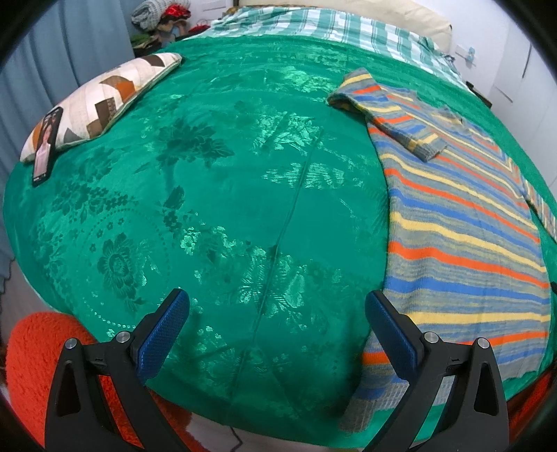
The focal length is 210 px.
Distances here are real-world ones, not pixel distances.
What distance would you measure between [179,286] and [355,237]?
129 millimetres

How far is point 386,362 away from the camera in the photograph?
0.10m

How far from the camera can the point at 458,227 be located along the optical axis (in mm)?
158

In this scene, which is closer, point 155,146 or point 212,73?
point 155,146

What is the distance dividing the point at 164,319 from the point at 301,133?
21.2 centimetres

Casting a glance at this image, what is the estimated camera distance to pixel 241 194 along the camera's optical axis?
0.17m

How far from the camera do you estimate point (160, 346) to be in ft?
0.23

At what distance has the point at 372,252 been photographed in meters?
0.15

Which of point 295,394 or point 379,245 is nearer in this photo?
point 295,394

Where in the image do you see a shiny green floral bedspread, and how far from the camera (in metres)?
[216,194], 0.168 metres

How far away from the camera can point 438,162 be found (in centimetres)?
21.0

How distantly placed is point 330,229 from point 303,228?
0.02 metres

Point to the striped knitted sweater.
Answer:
(463, 226)

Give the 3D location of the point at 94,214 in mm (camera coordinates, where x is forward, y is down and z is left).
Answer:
(148, -13, 171)

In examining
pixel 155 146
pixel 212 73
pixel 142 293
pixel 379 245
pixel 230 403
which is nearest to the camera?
pixel 230 403

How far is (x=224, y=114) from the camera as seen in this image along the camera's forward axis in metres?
0.24

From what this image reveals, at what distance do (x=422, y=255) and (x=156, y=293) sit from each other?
202 millimetres

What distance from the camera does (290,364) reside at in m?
0.11

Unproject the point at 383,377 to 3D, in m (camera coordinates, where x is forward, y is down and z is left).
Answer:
(0.099, 0.095, -0.069)
